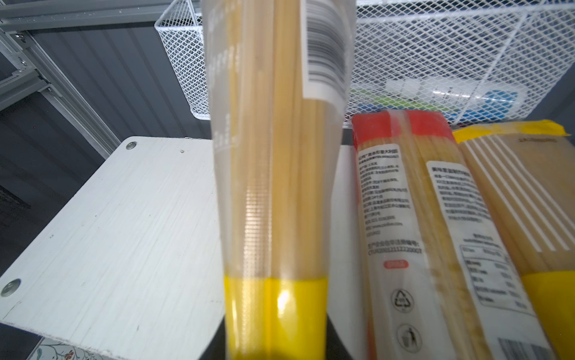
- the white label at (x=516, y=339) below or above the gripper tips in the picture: below
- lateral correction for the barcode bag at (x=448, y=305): right
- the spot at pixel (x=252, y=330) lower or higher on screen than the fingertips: lower
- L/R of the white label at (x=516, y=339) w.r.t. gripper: right
